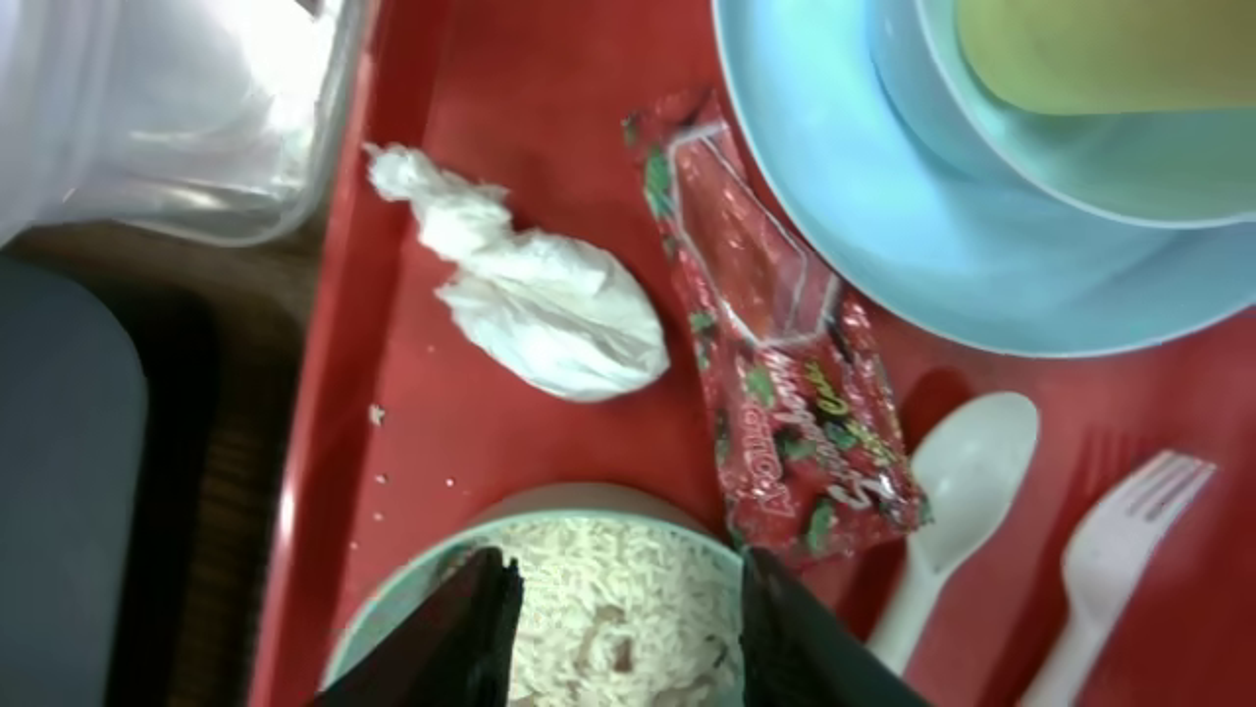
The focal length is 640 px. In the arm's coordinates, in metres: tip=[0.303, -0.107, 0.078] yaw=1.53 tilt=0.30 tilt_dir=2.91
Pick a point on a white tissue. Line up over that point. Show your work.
White tissue: at (530, 295)
Going straight down, the gripper lands at: (608, 425)
Gap right in the picture: about -0.019 m
Gap up in the picture: about 0.038 m
Picture right, in the arm's axes = (cos(yaw), sin(yaw)) = (cos(1.53), sin(1.53)) = (0.041, 0.999)
Picture up, in the arm's axes = (-sin(yaw), cos(yaw)) = (-0.999, 0.041)
Move = gap right * picture right + gap up * picture up = -0.019 * (0.041, 0.999) + 0.038 * (-0.999, 0.041) = (-0.039, -0.017) m
New position = tip + move = (0.303, -0.107) + (-0.039, -0.017) = (0.264, -0.124) m
Distance to move = sqrt((-0.039)^2 + (-0.017)^2) = 0.043 m
Lined up already (within 0.02 m)? 0.043 >= 0.02, so no
